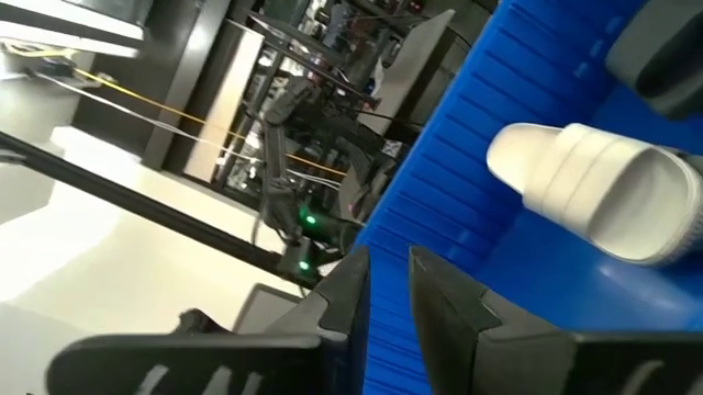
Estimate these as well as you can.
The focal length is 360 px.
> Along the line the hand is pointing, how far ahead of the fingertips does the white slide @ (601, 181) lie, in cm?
19.6 cm.
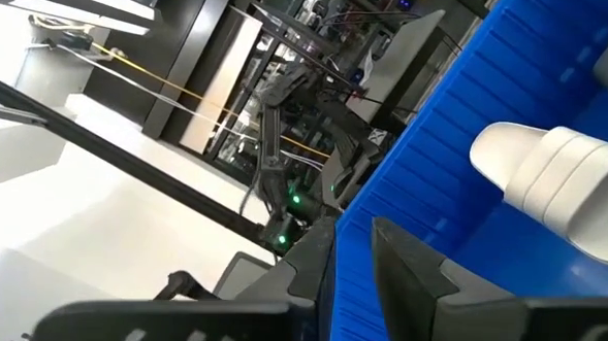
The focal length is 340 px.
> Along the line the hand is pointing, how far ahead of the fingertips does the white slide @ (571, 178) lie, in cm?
19.1 cm.
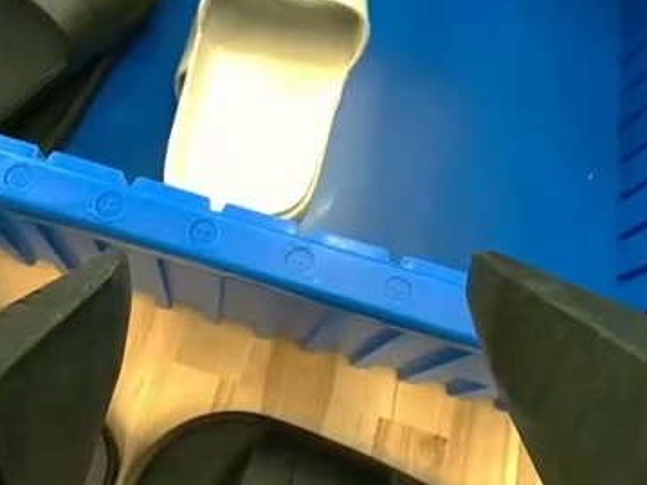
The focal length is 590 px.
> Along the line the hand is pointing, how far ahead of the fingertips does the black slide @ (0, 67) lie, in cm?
23.0 cm.
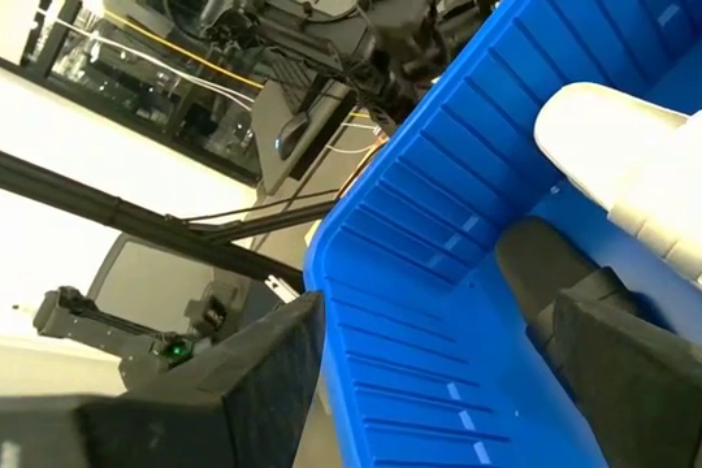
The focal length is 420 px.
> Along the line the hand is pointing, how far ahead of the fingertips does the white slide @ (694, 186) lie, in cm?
16.9 cm.
